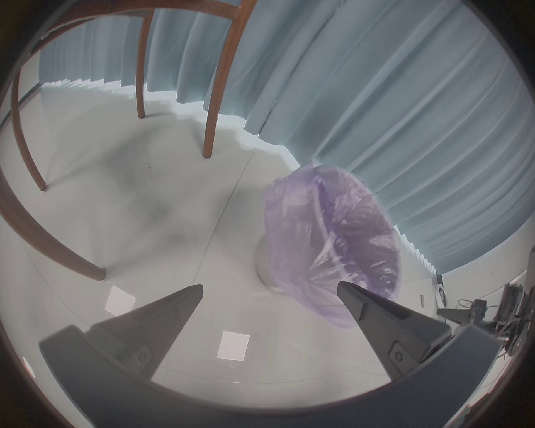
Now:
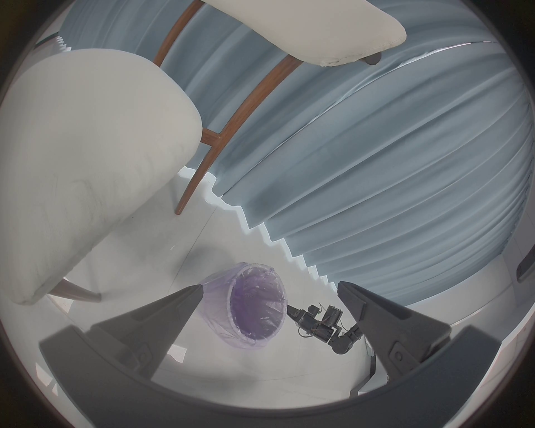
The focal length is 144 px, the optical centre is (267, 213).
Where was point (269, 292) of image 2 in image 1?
[365, 227]
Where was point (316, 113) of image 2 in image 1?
out of view
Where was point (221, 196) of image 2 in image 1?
[257, 133]
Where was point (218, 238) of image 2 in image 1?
[266, 180]
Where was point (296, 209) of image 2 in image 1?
[353, 130]
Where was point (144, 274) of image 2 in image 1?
[166, 233]
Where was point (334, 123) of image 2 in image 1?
out of view
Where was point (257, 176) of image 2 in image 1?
[297, 89]
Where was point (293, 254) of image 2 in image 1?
hidden
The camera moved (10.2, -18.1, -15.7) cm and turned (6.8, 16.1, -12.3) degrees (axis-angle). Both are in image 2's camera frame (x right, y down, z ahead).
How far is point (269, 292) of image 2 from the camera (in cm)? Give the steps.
Match in image 1: (365, 227)
Lens distortion: too large to triangulate
Estimated depth: about 46.4 cm
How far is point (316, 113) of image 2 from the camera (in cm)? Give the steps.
Match in image 1: out of view, so can't triangulate
Estimated depth: about 38.4 cm
